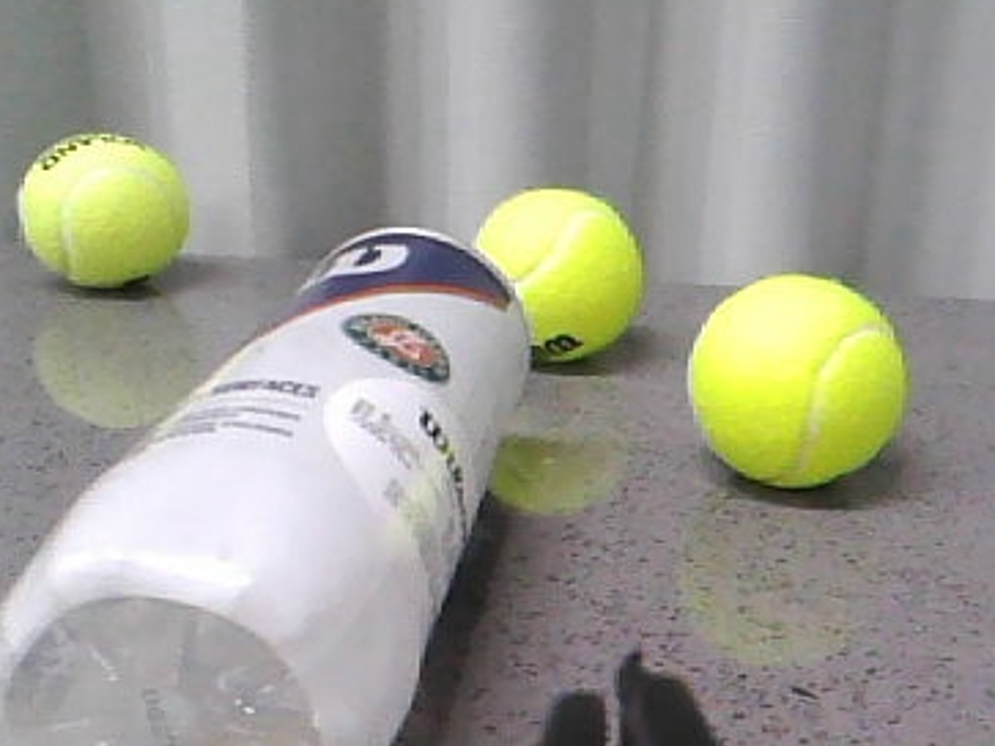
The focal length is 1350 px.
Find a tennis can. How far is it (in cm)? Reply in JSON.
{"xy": [264, 585], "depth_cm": 22.5}
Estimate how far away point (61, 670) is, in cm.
22.9
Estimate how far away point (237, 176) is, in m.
0.647
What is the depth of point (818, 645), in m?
0.333
